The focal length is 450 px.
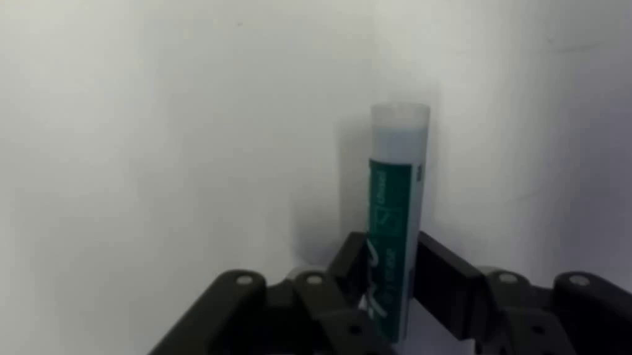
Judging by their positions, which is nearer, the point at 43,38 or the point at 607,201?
the point at 43,38

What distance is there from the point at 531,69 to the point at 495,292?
3.90 inches

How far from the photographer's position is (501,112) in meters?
0.182

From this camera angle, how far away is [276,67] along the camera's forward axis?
172 mm

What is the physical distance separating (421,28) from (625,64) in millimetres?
81

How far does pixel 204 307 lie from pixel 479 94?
131 mm

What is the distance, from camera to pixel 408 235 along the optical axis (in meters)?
0.151

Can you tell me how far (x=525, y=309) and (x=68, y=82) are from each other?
0.167 m

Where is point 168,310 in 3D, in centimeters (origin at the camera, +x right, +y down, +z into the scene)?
(-6.3, 5.7, 19.2)

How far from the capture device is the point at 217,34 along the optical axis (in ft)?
0.550

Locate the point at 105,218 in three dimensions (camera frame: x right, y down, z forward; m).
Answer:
(-0.085, 0.016, 0.181)

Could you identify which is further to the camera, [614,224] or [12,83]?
[614,224]

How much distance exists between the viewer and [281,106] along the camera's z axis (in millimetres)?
175

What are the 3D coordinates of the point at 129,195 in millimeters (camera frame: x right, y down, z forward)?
(-74, 7, 179)

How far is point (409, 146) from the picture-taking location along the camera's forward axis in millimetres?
145

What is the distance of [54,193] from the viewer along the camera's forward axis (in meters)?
0.177

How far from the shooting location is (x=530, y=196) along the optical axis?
19.1cm

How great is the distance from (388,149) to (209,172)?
0.241 feet

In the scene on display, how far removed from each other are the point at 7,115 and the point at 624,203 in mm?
248

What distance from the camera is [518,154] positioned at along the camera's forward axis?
18.6 cm

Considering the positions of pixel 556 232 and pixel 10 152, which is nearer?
pixel 10 152
